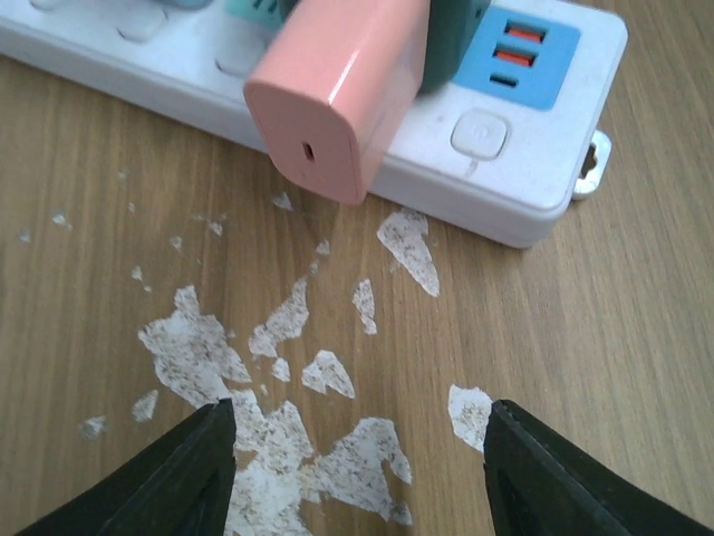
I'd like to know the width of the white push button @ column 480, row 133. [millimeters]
I'd estimate 15 mm.
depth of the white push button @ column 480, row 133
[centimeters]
Estimated at 13.0 cm.
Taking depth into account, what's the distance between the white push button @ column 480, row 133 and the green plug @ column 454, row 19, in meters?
My estimate is 0.032 m.
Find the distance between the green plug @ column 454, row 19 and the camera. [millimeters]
Somewhere near 111 mm.
